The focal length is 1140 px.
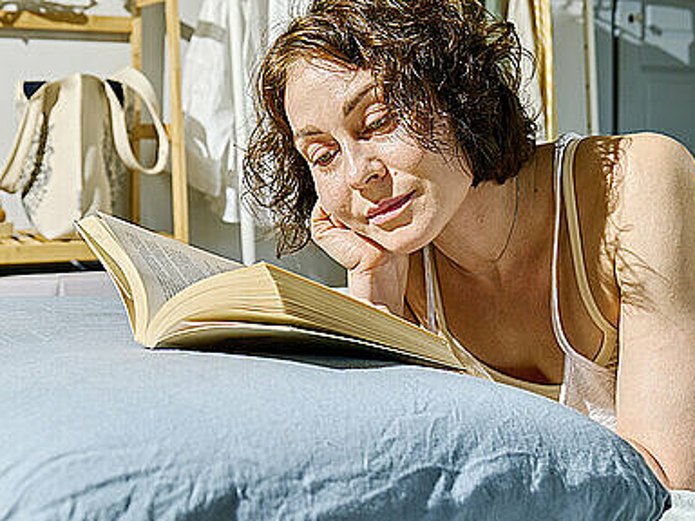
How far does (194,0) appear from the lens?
9.54 feet

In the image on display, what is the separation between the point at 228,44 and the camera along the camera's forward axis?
8.80 feet

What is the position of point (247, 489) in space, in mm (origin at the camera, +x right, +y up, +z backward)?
(-47, -106, -534)

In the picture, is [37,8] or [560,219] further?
[37,8]

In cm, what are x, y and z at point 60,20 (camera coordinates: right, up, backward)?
(-67, 56, -267)

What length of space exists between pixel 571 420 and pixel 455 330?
0.55 meters

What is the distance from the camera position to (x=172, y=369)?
2.07 feet

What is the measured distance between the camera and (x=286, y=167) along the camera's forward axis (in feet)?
3.54

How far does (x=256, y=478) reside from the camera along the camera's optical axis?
0.54m

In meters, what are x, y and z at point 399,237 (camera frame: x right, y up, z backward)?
(0.04, 0.02, -0.93)

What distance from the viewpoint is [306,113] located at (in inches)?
36.1

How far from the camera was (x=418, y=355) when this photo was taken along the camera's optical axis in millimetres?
747

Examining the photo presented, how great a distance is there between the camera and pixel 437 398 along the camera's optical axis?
62cm

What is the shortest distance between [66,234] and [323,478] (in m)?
1.95

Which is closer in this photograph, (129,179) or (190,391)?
(190,391)

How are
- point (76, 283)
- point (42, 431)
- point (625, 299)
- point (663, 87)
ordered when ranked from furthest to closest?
point (663, 87) > point (76, 283) > point (625, 299) > point (42, 431)

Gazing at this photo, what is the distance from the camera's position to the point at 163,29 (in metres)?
2.83

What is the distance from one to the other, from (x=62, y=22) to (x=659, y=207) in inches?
79.1

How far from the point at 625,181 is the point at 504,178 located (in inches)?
4.3

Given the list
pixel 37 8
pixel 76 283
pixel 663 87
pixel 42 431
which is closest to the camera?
pixel 42 431

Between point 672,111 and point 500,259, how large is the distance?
2.53 m

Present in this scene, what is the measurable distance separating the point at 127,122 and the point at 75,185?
0.83ft

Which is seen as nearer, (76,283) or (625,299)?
(625,299)
